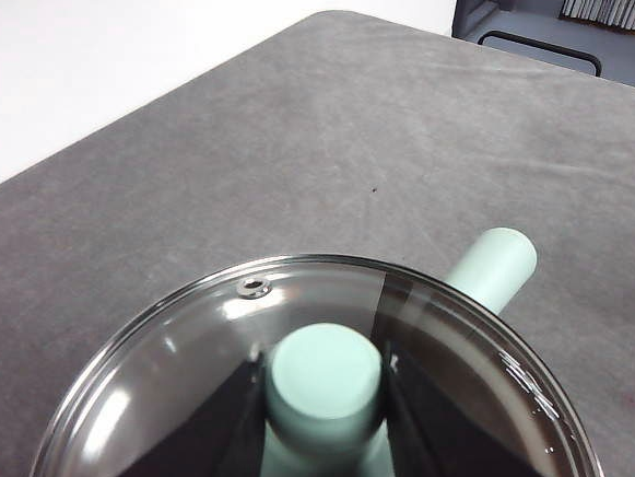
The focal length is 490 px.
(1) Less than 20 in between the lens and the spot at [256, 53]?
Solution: nope
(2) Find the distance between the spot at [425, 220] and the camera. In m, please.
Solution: about 0.440 m
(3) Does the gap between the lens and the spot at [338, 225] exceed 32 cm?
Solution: yep
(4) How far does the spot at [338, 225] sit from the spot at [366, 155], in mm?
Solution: about 111 mm
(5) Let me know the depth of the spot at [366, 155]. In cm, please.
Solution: about 50.9 cm
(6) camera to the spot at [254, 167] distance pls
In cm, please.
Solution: about 49.0 cm
